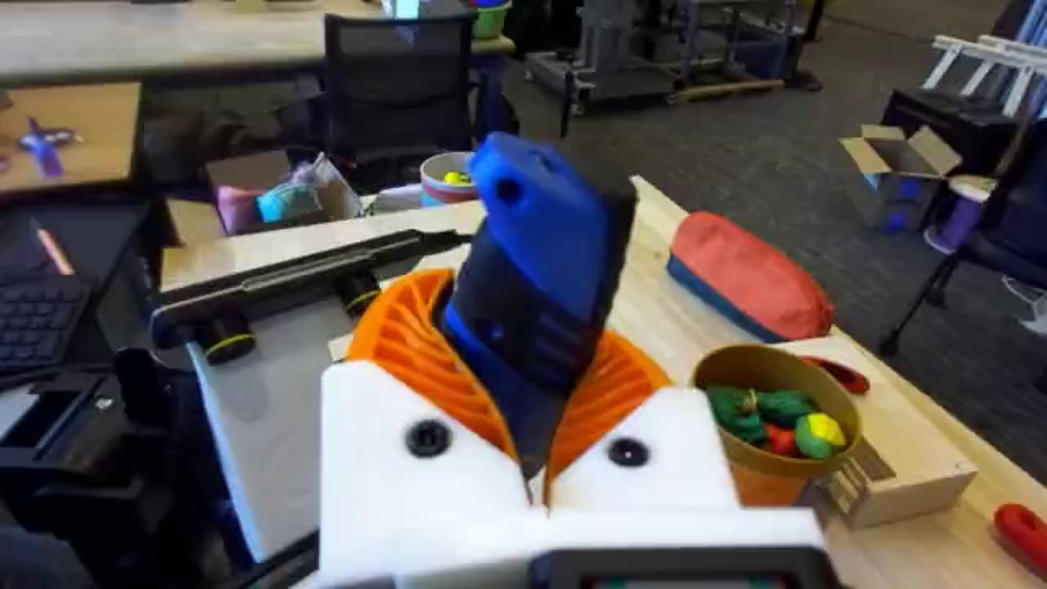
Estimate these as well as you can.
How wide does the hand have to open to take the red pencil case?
About 0.101 m
